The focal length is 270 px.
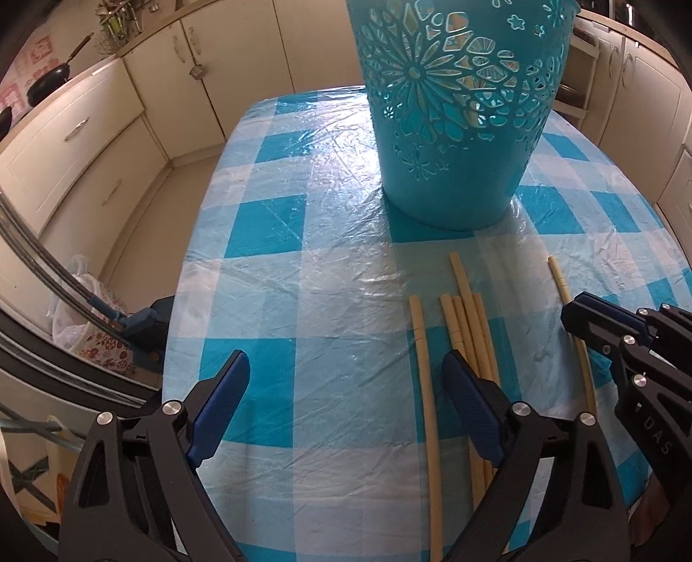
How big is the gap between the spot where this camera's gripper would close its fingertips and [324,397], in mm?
26

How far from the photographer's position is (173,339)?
0.14 meters

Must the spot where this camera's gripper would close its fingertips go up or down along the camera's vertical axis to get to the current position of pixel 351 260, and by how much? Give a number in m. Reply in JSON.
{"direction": "up", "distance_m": 0.047}

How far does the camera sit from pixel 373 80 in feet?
0.35

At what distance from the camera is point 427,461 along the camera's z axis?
93mm

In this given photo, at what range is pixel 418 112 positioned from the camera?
101 millimetres

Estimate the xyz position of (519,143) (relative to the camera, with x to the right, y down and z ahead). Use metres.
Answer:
(0.087, -0.068, 0.098)

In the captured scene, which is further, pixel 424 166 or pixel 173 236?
pixel 173 236

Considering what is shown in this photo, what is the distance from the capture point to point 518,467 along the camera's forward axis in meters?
0.04

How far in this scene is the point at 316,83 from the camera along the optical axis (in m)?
0.81

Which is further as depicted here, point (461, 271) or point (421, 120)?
point (461, 271)

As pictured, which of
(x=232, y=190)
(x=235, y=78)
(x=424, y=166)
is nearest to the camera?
(x=424, y=166)

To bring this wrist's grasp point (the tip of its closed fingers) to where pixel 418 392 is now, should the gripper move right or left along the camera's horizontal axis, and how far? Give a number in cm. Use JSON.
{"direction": "right", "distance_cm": 3.4}

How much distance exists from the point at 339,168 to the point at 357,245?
84 millimetres

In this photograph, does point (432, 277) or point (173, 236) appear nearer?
point (432, 277)

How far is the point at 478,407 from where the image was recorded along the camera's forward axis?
7.6 centimetres

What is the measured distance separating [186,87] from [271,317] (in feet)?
3.92

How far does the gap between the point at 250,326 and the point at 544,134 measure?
0.38 meters

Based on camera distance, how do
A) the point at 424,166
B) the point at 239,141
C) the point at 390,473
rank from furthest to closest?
the point at 239,141 → the point at 424,166 → the point at 390,473

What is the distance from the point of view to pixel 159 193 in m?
1.03

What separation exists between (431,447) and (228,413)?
86mm

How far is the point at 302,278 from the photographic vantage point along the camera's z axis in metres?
0.15

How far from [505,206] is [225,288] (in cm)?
18.9

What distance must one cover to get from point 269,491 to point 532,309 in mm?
166

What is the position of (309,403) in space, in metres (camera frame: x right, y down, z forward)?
(-0.016, 0.057, 0.114)

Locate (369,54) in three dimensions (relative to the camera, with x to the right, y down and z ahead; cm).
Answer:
(1.2, -10.8, 9.3)

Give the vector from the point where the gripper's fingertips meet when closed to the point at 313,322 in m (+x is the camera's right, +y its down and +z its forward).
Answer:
(-0.016, -0.013, 0.007)
